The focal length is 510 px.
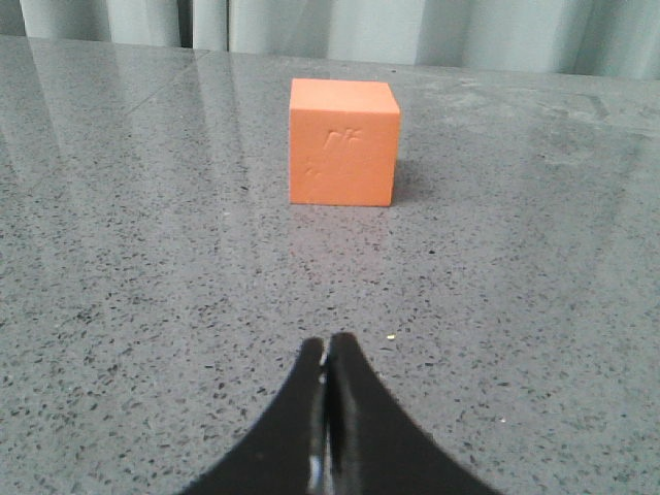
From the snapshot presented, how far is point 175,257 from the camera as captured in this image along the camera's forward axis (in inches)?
10.07

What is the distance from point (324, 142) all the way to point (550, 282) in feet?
0.454

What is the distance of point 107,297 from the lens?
0.228 m

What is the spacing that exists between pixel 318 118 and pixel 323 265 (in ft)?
0.269

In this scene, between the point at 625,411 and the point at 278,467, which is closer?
the point at 278,467

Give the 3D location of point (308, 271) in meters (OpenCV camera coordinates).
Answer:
(-0.009, 0.018, 0.251)

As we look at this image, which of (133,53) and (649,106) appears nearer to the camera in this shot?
(649,106)

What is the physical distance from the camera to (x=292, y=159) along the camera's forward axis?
0.955 ft

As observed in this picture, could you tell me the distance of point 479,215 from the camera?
0.308 meters

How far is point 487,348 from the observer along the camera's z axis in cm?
21.2

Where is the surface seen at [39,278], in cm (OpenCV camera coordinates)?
(-13.2, 2.0, 23.7)

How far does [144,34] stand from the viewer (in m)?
0.637

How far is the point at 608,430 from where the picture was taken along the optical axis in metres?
0.180

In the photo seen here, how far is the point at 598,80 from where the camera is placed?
600 millimetres

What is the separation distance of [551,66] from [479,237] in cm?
43.2

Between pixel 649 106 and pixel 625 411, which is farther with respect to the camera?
pixel 649 106

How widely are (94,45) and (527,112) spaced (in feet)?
1.681
